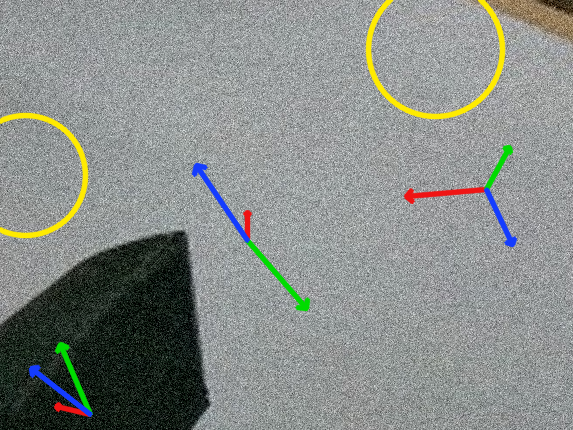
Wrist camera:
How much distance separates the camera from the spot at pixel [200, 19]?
385 mm.
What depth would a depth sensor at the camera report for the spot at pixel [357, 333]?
225 mm.
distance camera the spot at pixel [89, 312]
78 mm.
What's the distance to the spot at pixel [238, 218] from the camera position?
267 mm.
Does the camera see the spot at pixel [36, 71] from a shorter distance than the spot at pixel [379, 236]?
No.
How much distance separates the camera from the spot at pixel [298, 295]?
238 mm.
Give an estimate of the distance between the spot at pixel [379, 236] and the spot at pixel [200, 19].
175 mm.
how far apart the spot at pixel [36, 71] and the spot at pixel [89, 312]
277 mm.
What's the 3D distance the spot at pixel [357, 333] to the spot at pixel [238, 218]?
64 mm.
